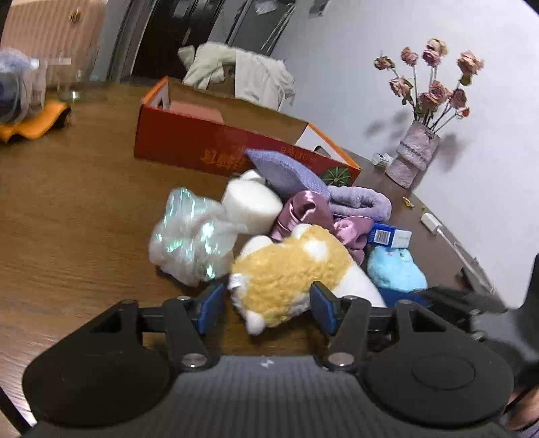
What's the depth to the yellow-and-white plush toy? 15.5 centimeters.
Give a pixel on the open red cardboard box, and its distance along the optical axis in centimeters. (209, 145), 28.6 centimeters
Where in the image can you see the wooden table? (74, 202)
